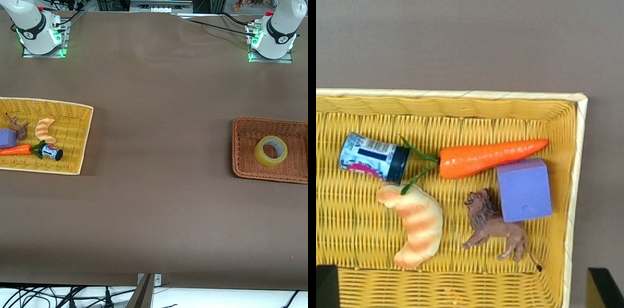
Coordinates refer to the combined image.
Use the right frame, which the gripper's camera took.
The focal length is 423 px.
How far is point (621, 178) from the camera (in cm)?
57.0
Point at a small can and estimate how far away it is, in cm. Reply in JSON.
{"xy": [372, 157], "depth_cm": 51.0}
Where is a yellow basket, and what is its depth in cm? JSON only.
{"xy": [417, 95], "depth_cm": 47.7}
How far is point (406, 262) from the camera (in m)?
0.558
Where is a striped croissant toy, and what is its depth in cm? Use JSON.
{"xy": [417, 225], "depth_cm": 53.2}
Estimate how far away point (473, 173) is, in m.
0.534
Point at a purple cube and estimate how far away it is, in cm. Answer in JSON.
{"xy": [524, 189], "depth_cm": 50.5}
